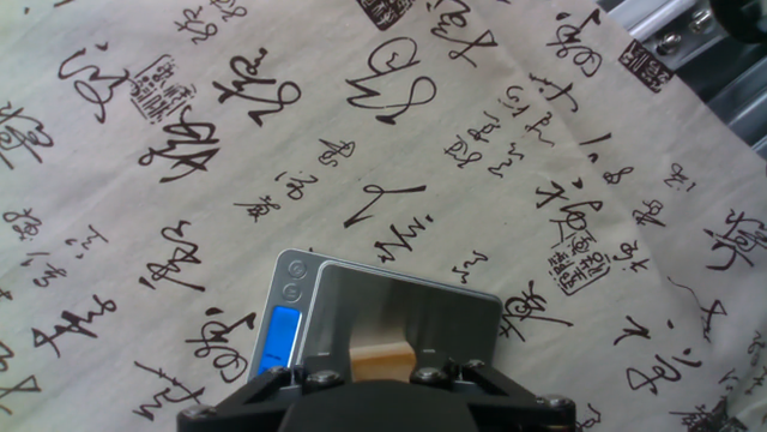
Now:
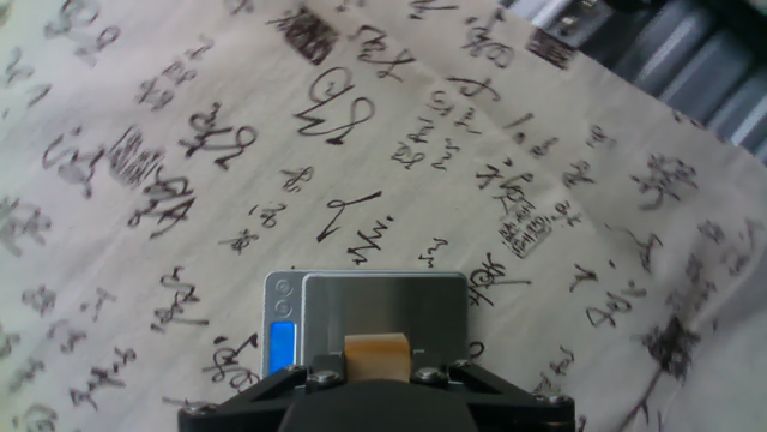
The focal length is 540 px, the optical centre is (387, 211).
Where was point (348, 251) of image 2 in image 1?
[375, 244]
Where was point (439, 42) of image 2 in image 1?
[525, 34]
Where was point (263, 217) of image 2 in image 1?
[289, 187]
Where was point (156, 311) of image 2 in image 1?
[149, 264]
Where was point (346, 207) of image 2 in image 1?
[384, 195]
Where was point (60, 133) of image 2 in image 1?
[84, 45]
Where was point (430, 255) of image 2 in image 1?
[466, 269]
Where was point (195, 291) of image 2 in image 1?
[198, 251]
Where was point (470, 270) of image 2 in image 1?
[507, 296]
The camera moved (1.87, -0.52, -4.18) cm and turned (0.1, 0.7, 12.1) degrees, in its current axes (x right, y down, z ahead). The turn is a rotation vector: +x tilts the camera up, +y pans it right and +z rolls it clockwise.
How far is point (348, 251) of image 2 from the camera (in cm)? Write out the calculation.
In image 1: (375, 244)
Lens distortion: small
Corrected for the turn = (375, 244) rotated by (-0.1, -0.7, -12.1) degrees = (376, 247)
Shift in x = 376 - 348 = 28 px
Pixels from centre = 376 - 387 = -11 px
Depth = (focal length * move right - pixels from centre * move ahead) / shift = (540 * 1.87 - (-11) * (-4.18)) / 28 = (1009.8 - 45.98) / 28 = 963.82 / 28 = 34.4 cm
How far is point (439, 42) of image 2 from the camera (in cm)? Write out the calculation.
In image 1: (525, 34)
Lens distortion: small
Corrected for the turn = (525, 34) rotated by (-0.1, -0.7, -12.1) degrees = (478, 11)
Shift in x = 478 - 439 = 39 px
Pixels from centre = 478 - 387 = 91 px
Depth = (focal length * move right - pixels from centre * move ahead) / shift = (540 * 1.87 - 91 * (-4.18)) / 39 = (1009.8 - (-380.38)) / 39 = 1390.18 / 39 = 35.6 cm
